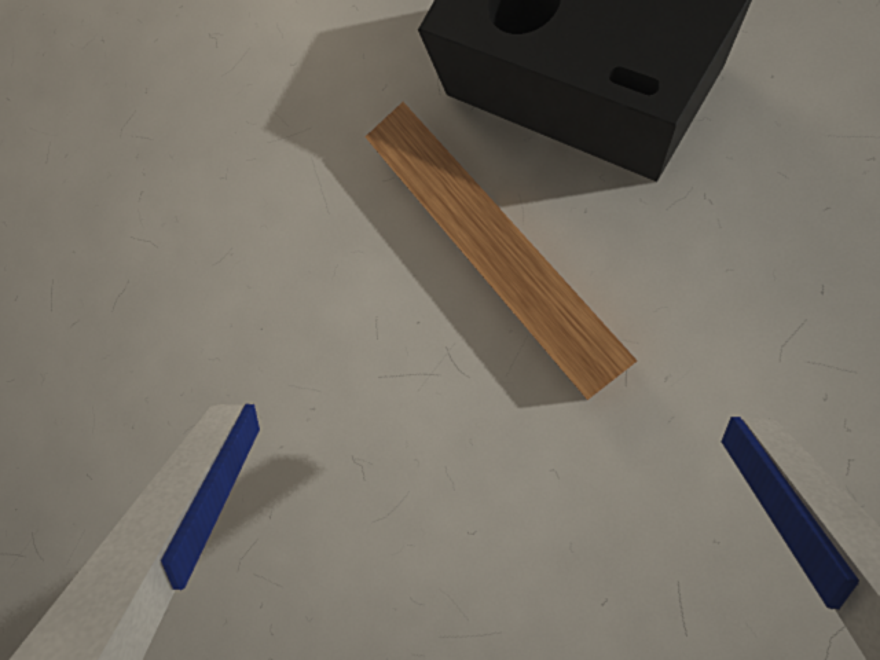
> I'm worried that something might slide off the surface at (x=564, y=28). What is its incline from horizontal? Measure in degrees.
0°
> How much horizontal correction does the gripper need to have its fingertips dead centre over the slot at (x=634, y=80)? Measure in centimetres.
10 cm
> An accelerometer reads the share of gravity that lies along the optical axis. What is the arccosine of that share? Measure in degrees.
17°
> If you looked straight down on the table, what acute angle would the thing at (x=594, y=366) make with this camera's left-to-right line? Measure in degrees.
52°
